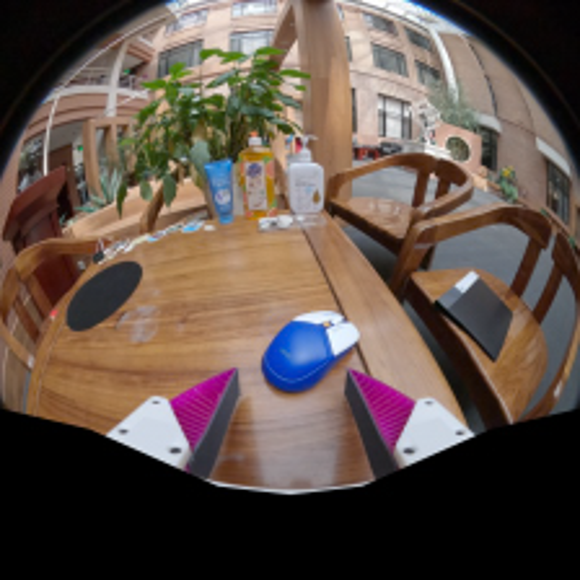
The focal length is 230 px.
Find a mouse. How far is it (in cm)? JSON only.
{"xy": [312, 343], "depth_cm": 20.0}
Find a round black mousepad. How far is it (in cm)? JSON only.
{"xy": [104, 293], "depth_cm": 32.8}
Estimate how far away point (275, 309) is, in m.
0.289
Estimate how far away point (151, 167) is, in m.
0.792
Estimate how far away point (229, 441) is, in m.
0.157
